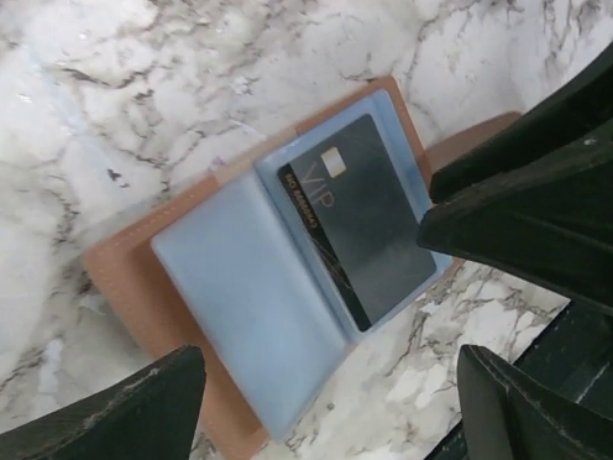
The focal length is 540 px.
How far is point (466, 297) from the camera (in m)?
0.30
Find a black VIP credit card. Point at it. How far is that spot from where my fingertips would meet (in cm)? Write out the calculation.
Where the fingertips would meet: pixel (332, 357), depth ≈ 14.9 cm
Black VIP credit card: pixel (340, 181), depth ≈ 23.2 cm
Ahead = object depth - fingertip depth = 23.2 - 14.9 = 8.3 cm
Right of the fingertips ≈ -0.1 cm
Down from the fingertips ≈ -6.6 cm
Straight-line distance = sqrt(ahead^2 + right^2 + down^2) = sqrt(8.3^2 + (-0.1)^2 + (-6.6)^2) = 10.6 cm
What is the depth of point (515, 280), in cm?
32.6
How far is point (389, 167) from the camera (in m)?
0.25
